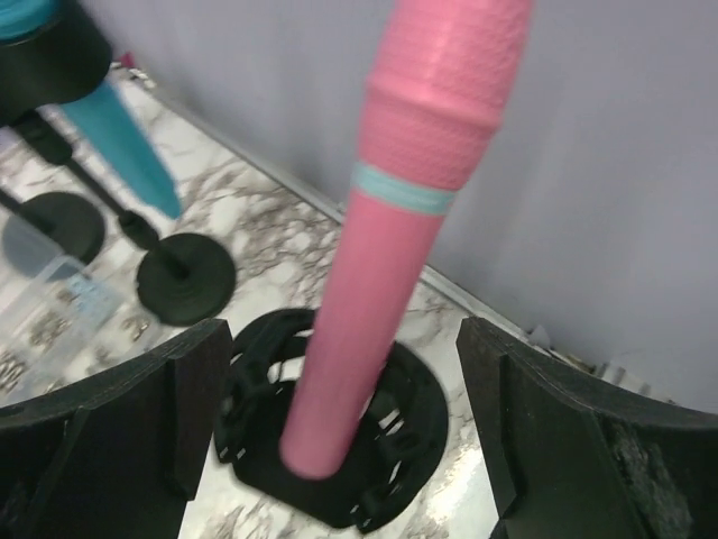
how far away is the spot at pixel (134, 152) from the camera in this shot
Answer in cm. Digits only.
29
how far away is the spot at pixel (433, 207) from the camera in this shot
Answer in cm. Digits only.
14
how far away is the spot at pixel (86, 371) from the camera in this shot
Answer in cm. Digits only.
45
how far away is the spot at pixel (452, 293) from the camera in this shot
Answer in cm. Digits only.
51
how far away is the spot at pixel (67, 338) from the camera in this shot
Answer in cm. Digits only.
46
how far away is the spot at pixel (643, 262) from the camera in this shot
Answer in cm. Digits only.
34
